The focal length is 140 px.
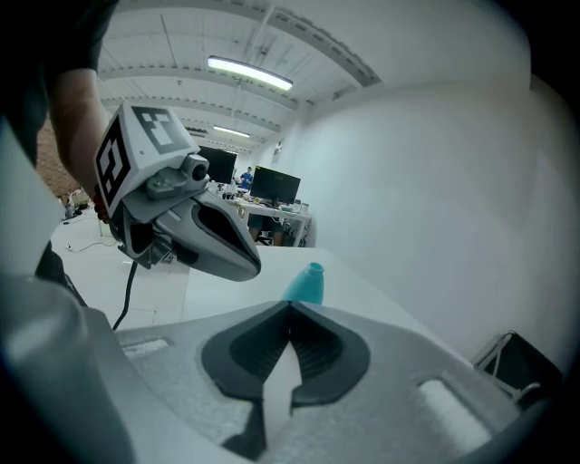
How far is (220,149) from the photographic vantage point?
4.135 ft

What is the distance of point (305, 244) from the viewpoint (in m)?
2.015

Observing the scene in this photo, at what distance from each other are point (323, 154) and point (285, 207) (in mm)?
989

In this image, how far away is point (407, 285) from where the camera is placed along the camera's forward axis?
828mm

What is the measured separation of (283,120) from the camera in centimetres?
307.8

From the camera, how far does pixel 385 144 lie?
1033 millimetres

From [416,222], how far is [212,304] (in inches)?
49.99

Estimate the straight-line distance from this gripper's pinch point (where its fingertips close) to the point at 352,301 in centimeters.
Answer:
36.2

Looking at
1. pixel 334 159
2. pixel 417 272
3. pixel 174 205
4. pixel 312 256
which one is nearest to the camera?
pixel 174 205

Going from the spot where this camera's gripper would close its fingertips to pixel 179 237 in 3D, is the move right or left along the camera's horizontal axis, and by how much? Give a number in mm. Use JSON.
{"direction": "left", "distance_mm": 78}

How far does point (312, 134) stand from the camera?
206.9 cm

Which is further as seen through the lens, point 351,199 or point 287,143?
point 287,143

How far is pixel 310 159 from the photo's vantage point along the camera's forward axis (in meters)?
2.067

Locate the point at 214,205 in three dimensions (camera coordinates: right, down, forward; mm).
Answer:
(-89, -31, 143)

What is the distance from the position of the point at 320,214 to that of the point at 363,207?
0.629 m

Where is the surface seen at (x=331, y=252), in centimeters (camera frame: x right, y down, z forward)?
(46.9, 23.4, 158.0)

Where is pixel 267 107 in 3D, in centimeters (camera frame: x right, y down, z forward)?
(-57.5, -302.5, 260.0)

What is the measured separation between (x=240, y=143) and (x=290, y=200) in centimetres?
455.8

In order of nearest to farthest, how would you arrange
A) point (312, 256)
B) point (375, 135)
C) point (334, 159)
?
point (312, 256) < point (375, 135) < point (334, 159)

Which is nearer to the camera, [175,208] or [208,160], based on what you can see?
[175,208]

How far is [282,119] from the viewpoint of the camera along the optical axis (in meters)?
3.068

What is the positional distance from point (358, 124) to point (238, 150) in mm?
4915

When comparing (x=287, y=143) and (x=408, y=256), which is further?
(x=287, y=143)

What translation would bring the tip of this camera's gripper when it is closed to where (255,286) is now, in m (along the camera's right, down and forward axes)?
(-0.086, 0.086, 0.224)

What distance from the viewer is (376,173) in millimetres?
1134

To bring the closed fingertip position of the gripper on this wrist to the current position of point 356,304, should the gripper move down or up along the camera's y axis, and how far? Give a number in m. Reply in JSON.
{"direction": "down", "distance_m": 0.161}

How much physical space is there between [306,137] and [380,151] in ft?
5.188
